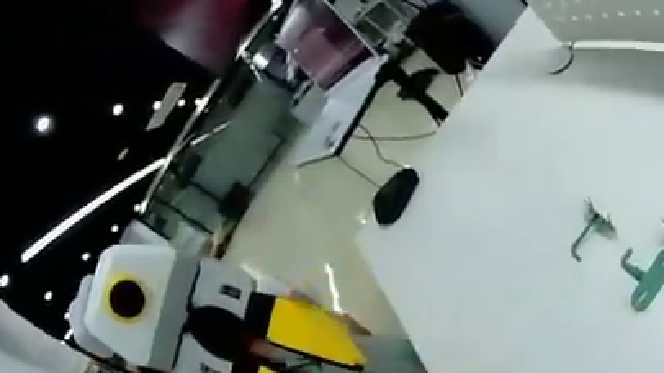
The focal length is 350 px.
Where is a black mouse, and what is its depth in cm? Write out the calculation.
Position in the image: (393, 197)
Opposite edges: (377, 220), (412, 168)
Span in pixels = sqrt((412 - 377)**2 + (220 - 168)**2) = 63 px
Physical span ~ 9.7 cm
Depth = focal length * physical span / span in pixels = 350 * 9.7 / 63 = 53.9 cm
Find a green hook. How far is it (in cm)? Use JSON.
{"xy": [601, 223], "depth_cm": 21.7}
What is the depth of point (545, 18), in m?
0.335
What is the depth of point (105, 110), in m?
3.353
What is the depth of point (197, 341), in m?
0.189
